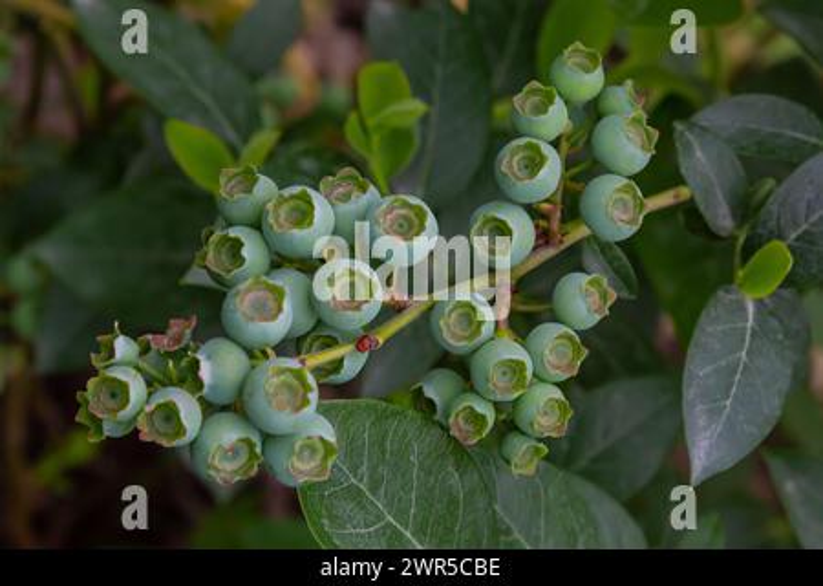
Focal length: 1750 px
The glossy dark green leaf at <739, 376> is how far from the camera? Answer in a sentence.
The camera is separated from the glossy dark green leaf at <739, 376> by 280mm.
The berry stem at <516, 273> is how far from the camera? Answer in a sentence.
The camera is separated from the berry stem at <516, 273> by 269mm.
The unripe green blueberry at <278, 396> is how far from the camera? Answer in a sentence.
The camera is separated from the unripe green blueberry at <278, 396> by 238mm.
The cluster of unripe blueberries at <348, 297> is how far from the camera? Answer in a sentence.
The camera is separated from the cluster of unripe blueberries at <348, 297> by 243mm.
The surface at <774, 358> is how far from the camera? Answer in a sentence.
The camera is separated from the surface at <774, 358> by 286mm.
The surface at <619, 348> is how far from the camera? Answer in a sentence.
The camera is separated from the surface at <619, 348> by 359mm.
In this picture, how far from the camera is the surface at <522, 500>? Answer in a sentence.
In this image, the depth of the surface at <522, 500> is roughly 302mm.
